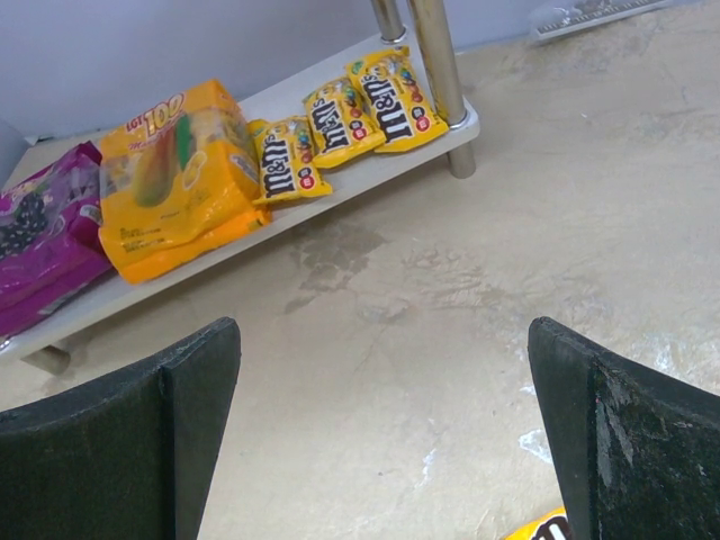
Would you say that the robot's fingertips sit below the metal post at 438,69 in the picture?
yes
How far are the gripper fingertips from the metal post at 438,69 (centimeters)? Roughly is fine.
29 cm
